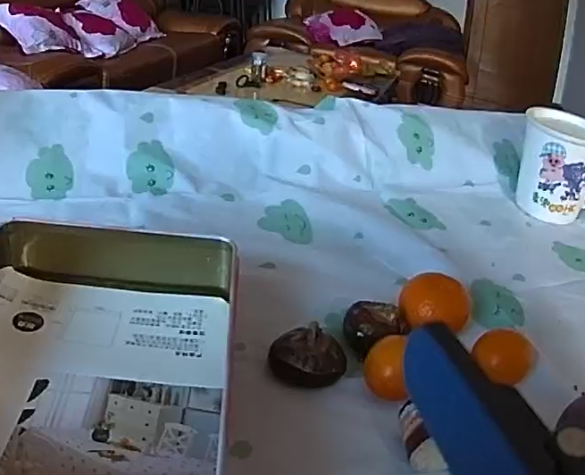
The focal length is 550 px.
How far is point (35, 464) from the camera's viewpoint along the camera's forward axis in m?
0.211

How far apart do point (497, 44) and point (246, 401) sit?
14.576ft

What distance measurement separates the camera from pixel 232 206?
1.526ft

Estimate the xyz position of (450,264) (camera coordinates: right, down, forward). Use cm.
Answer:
(12.2, 2.3, 40.8)

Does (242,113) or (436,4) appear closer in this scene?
(242,113)

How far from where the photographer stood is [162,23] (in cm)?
337.3

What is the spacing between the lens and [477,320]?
1.179 ft

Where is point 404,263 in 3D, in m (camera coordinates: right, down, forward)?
(0.086, 0.021, 0.415)

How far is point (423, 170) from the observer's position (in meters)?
0.560

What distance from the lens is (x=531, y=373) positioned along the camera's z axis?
313mm

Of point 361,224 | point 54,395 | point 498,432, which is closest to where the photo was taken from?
point 498,432

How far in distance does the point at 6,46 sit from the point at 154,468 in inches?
98.61

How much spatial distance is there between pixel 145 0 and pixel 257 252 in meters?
3.577

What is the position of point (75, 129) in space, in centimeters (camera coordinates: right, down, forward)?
(-20.1, -10.0, 47.3)

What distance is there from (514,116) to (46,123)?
539mm

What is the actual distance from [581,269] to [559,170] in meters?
0.103

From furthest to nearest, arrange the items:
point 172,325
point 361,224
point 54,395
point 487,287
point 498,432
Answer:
point 361,224 > point 487,287 > point 172,325 > point 54,395 > point 498,432

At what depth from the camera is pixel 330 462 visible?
247 mm

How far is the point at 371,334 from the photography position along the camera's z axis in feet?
1.025

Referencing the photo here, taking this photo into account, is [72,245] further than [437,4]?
No

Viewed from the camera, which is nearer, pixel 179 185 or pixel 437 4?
pixel 179 185

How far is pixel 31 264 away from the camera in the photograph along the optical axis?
12.82 inches

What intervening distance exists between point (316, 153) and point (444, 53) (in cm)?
324.2
